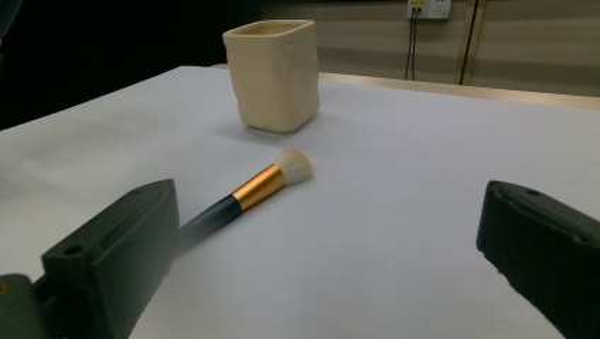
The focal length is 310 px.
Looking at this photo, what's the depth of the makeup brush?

Approx. 266 millimetres

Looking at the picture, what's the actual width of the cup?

Approx. 95 millimetres

